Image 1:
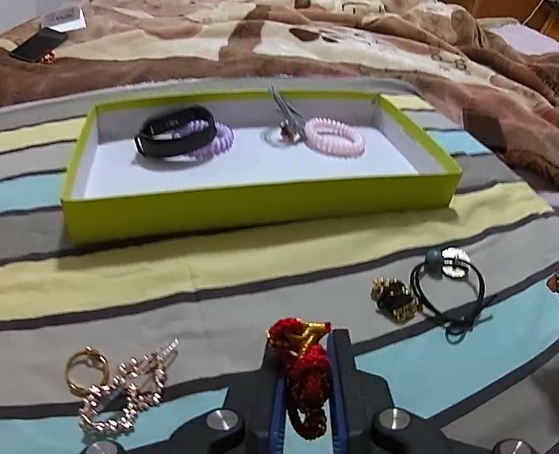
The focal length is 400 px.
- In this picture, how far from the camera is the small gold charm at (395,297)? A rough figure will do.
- approx. 0.21 m
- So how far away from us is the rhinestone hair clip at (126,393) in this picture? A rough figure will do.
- approx. 0.16 m
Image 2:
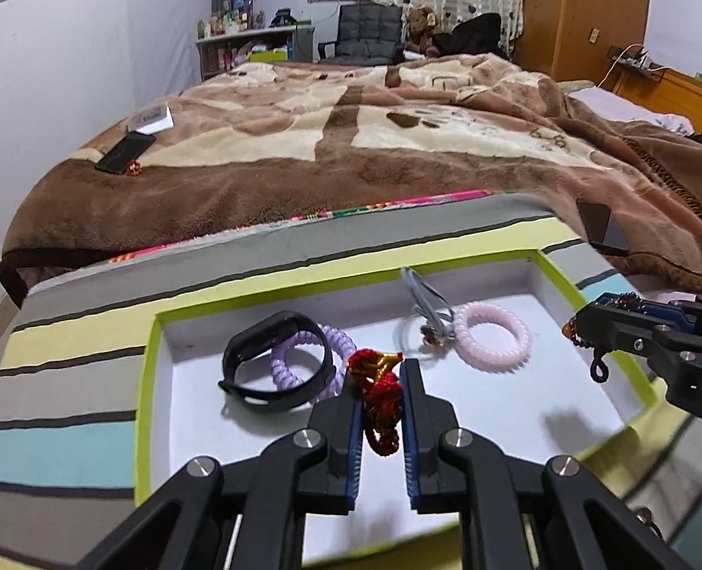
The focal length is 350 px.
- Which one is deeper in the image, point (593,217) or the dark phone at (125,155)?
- the dark phone at (125,155)
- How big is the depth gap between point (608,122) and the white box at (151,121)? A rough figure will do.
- approx. 0.16 m
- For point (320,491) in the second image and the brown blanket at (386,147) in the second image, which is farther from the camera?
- the brown blanket at (386,147) in the second image
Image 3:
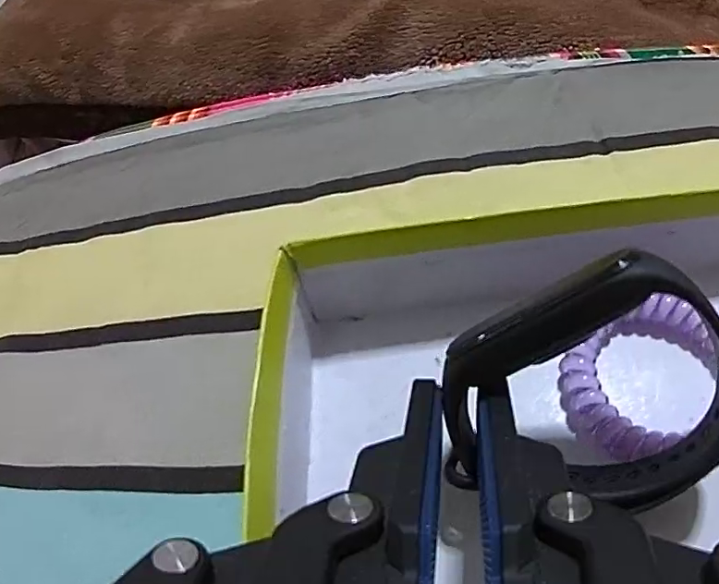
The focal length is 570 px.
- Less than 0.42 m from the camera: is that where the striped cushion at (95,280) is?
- yes
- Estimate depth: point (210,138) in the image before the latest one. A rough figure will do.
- approx. 0.65 m
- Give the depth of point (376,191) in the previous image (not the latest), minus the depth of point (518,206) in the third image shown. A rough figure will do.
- 0.33 m
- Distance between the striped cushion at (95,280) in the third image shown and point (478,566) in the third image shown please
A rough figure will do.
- approx. 0.16 m
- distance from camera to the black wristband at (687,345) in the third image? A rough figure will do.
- approx. 0.14 m
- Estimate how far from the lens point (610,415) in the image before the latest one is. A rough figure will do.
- approx. 0.17 m
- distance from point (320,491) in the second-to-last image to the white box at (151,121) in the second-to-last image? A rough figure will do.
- approx. 0.90 m
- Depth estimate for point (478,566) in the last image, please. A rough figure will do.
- approx. 0.12 m
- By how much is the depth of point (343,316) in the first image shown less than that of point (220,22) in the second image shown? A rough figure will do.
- 1.59 m
